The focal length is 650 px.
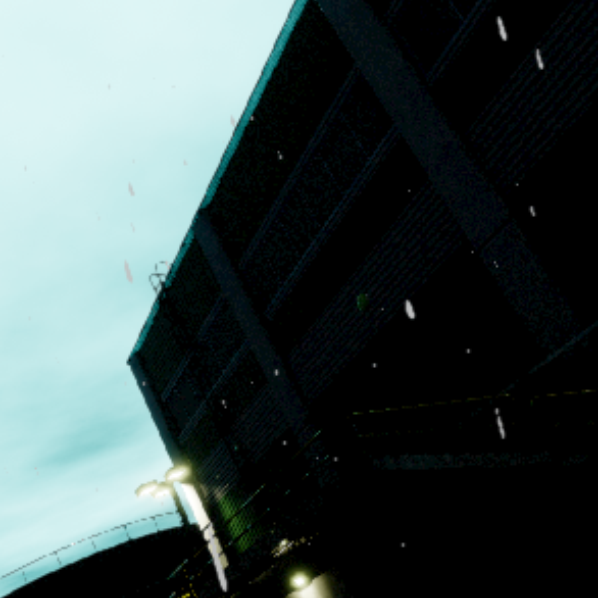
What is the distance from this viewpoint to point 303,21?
1624 centimetres

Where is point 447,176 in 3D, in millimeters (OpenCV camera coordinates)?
(2941, -2303, 12985)

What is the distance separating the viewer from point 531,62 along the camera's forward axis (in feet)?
38.2

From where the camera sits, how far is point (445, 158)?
13.0 meters

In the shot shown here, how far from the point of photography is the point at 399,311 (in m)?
14.6

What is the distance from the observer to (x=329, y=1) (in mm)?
15157

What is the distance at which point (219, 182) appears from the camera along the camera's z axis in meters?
19.9

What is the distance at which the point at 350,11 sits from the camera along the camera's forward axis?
1469 centimetres

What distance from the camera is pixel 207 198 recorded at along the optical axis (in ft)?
66.5

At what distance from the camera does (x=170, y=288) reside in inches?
915
